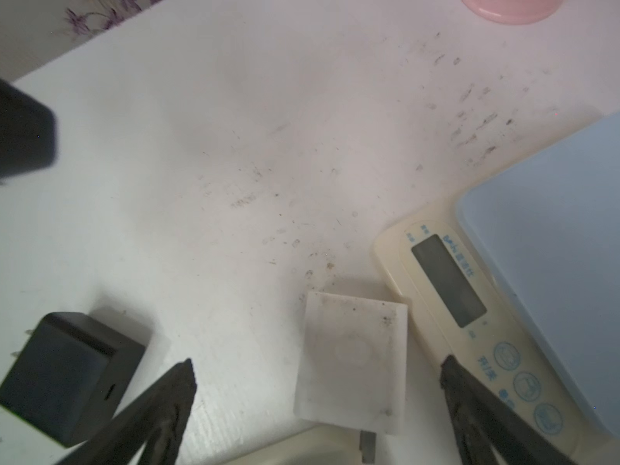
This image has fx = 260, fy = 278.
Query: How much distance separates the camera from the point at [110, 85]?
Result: 0.231 m, roughly.
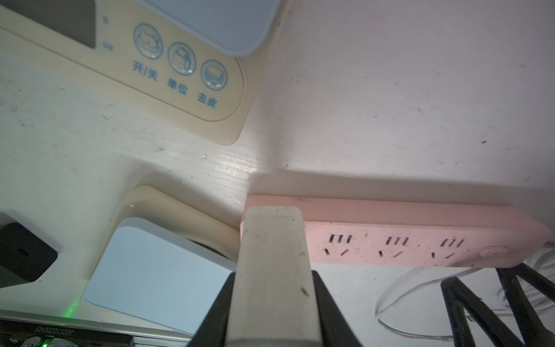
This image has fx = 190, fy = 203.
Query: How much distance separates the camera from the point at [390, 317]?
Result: 0.272 m, roughly.
